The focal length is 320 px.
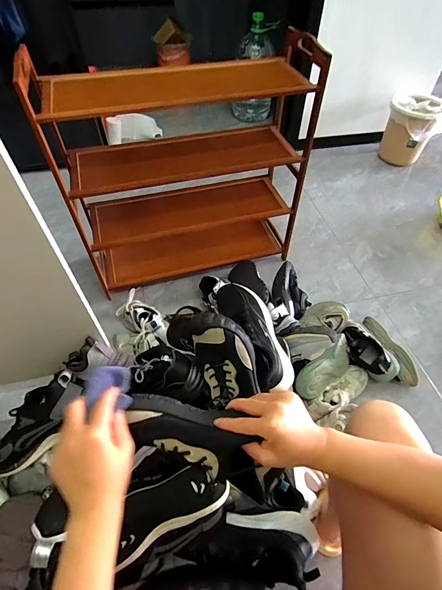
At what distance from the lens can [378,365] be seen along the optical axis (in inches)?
32.81

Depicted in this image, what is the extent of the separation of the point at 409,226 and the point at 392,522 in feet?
3.964

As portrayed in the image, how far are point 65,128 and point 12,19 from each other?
0.887 m

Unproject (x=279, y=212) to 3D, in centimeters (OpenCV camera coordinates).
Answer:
(18.8, -25.9, 103.3)

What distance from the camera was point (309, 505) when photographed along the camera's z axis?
662 mm

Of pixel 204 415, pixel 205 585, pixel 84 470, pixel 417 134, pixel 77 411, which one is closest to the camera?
pixel 84 470

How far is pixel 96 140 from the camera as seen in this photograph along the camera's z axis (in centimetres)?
159.6

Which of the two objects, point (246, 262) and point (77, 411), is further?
point (246, 262)

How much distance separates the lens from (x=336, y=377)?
848mm

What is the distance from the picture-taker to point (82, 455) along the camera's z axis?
1.071 feet

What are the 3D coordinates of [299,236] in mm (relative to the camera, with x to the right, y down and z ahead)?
(298, -221, 1229)

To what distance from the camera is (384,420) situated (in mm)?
413

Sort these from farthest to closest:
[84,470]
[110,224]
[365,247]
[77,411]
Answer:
[365,247], [110,224], [77,411], [84,470]

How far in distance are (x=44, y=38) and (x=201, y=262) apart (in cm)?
186.9

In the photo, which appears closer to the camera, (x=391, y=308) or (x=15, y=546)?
(x=15, y=546)

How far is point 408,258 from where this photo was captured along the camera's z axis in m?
1.221

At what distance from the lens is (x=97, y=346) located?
2.267 ft

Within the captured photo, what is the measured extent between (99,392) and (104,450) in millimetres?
69

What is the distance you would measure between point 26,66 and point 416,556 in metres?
1.065

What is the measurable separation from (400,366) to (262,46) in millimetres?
1550

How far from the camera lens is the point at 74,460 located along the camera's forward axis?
0.325m

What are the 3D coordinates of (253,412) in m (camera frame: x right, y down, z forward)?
(0.041, 0.146, 0.398)

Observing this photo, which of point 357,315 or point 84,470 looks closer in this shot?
point 84,470
